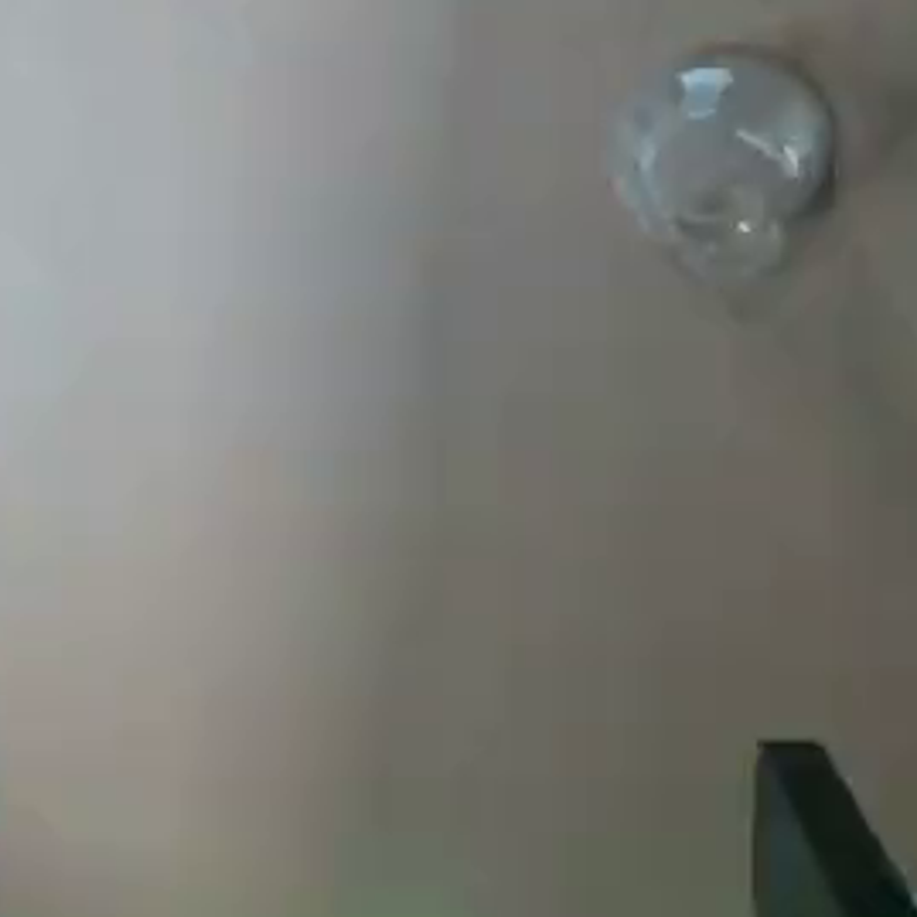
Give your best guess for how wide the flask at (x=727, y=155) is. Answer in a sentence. In reality, the flask at (x=727, y=155) is 9.4 cm wide.
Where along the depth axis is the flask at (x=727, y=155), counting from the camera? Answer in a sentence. In camera coordinates, the flask at (x=727, y=155) has a depth of 56.7 cm.
